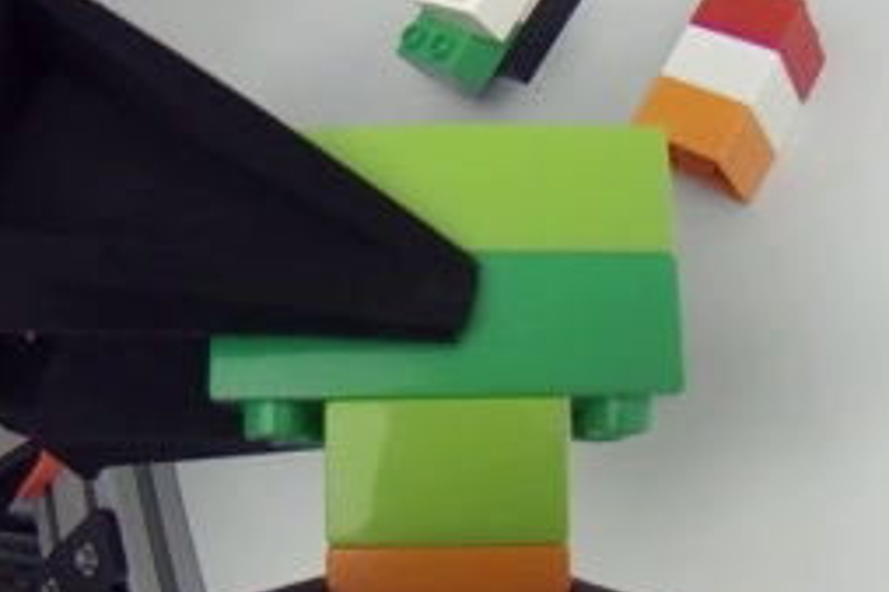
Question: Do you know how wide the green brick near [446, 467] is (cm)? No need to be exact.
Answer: 2cm.

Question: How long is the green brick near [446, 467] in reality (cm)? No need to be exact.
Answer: 3cm.

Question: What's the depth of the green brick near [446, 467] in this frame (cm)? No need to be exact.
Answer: 10cm.

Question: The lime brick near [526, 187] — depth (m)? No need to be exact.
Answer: 0.10m.

